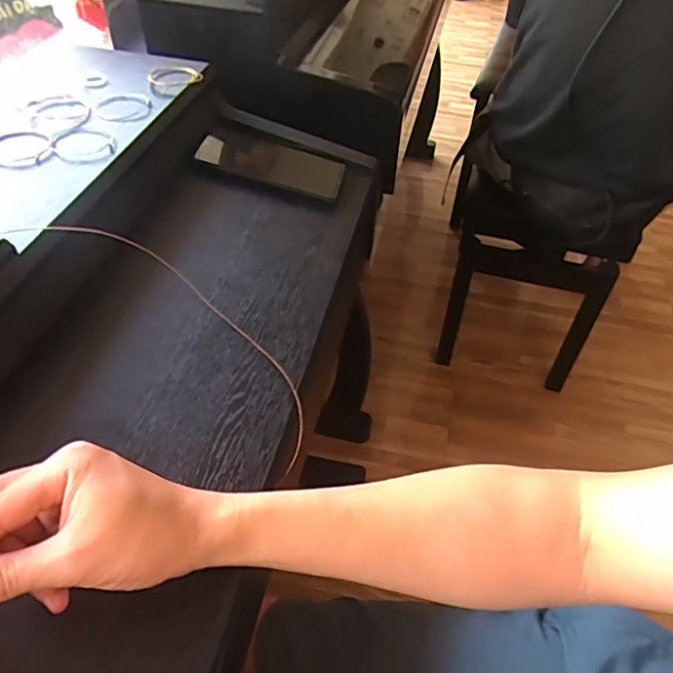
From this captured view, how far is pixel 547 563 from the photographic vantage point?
335 millimetres

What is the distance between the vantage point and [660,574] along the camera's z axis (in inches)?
11.77

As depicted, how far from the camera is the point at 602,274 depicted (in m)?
1.246

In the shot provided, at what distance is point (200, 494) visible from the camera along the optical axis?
12.48 inches

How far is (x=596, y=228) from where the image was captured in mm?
1054

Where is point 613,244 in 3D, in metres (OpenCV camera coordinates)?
(0.543, -0.180, 1.092)

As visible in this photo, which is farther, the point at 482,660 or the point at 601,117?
the point at 601,117

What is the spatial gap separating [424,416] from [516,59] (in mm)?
812

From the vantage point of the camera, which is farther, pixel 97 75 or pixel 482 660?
pixel 97 75

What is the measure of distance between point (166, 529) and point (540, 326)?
159.6 centimetres

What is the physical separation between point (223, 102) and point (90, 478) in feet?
1.685

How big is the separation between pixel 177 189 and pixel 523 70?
29.37 inches

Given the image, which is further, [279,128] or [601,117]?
[601,117]

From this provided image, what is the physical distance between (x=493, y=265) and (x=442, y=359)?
38.3cm

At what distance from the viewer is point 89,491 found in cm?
27.9

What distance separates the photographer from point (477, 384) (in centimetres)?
151.9

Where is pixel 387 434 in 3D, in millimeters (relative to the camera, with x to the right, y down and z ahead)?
(125, 239, 1360)

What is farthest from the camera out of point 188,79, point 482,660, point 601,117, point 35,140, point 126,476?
point 601,117

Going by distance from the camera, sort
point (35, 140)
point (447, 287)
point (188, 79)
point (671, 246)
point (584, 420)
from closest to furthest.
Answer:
point (35, 140) < point (188, 79) < point (584, 420) < point (447, 287) < point (671, 246)

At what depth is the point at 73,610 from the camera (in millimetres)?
303

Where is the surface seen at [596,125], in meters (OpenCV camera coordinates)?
(0.429, -0.349, 0.921)

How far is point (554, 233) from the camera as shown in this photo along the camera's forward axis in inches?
43.08

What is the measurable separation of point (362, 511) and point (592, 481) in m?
0.151
